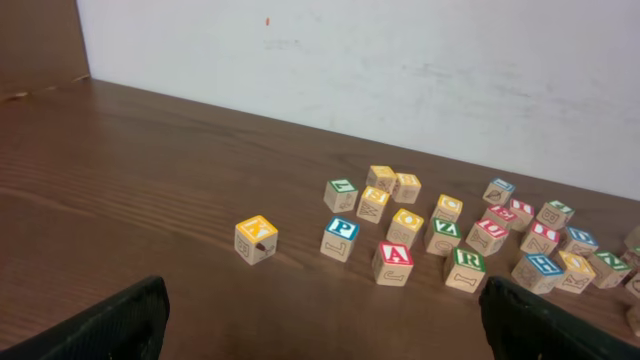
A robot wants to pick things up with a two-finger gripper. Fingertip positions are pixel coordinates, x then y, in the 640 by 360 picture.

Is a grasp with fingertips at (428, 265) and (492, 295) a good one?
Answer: Yes

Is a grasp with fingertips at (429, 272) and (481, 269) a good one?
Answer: Yes

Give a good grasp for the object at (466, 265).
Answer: [[434, 267], [485, 283]]

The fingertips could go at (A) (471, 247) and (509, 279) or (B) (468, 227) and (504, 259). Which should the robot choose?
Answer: B

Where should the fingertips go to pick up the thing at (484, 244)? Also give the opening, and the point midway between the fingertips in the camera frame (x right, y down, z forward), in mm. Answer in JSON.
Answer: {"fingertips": [[463, 227], [506, 259]], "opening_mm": 61, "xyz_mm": [197, 76, 394]}

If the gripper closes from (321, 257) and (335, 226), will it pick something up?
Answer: Yes

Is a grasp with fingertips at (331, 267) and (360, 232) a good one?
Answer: Yes

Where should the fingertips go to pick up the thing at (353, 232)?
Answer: [[316, 235], [362, 254]]

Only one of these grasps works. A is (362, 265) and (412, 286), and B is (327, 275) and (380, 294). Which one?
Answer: A

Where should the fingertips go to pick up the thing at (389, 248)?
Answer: [[363, 267], [413, 272]]

